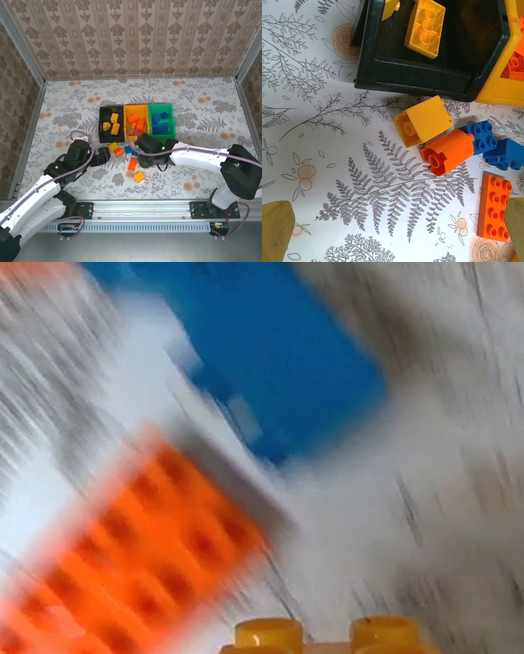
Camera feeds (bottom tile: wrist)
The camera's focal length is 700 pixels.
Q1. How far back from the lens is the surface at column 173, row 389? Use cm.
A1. 14.9 centimeters

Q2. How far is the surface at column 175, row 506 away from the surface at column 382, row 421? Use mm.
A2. 44 millimeters

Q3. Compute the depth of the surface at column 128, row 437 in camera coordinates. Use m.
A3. 0.150 meters

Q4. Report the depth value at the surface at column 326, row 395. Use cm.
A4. 11.1 centimeters

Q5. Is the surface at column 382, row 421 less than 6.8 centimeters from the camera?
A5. no

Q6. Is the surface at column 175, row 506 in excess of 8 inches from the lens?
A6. no

